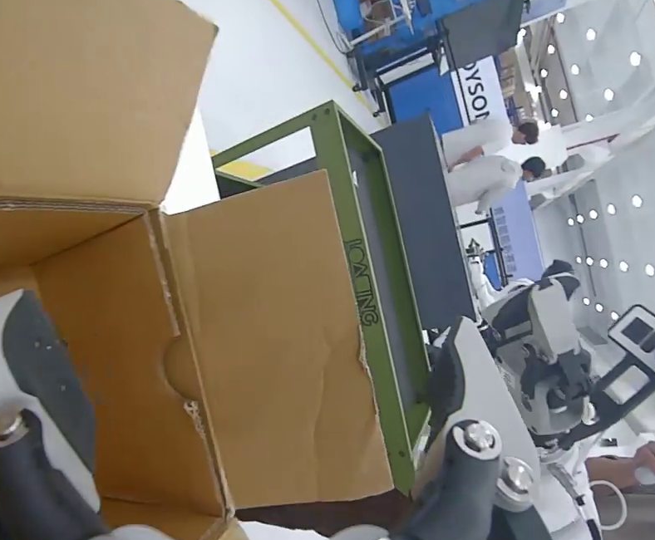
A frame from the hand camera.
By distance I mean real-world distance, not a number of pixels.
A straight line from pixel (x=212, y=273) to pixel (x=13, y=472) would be 23.2 centimeters long.
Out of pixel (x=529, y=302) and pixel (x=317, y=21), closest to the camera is pixel (x=529, y=302).
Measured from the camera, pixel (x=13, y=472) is 5.6 centimeters away.
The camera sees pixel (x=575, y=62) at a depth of 583.2 centimeters.
